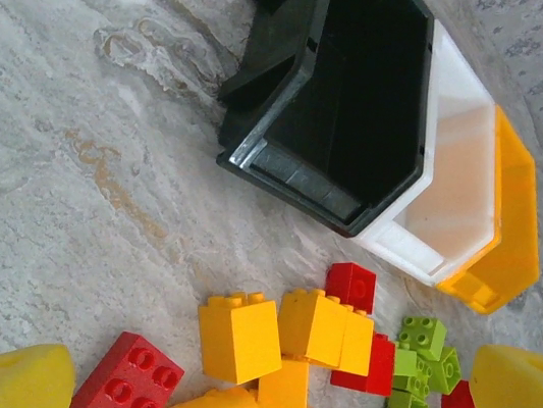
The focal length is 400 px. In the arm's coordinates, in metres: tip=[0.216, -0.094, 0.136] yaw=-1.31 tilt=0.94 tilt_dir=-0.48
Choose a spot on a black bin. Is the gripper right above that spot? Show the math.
Black bin: pixel (363, 95)
Spot straight below the gripper: (88, 331)
Error right in the picture ≈ 0.188 m
Error up in the picture ≈ 0.173 m
Picture right, in the arm's axes = (cos(yaw), sin(yaw)) = (cos(-1.31), sin(-1.31)) = (0.258, -0.966)
Picture up, in the arm's axes = (-sin(yaw), cos(yaw)) = (0.966, 0.258)
Move = error right × picture right + error up × picture up = 0.188 × (0.258, -0.966) + 0.173 × (0.966, 0.258) = (0.216, -0.137) m
Goal = tip + move = (0.216, -0.094) + (0.216, -0.137) = (0.432, -0.231) m
Length of the move = √(0.216² + (-0.137)²) = 0.256 m
Lined up (within 0.02 m)? 0.256 ≥ 0.02, so no
